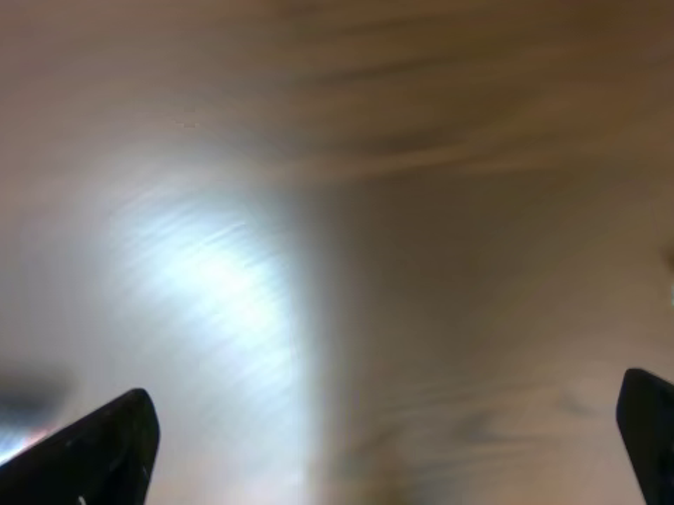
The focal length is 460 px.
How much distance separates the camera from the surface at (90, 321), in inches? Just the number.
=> 9.3
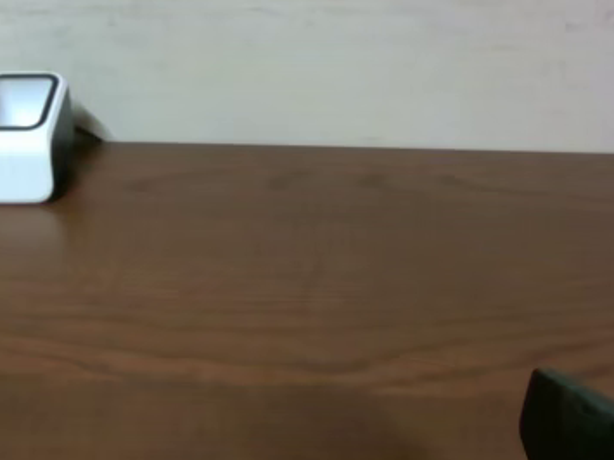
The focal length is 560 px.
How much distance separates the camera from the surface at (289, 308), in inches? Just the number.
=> 14.8
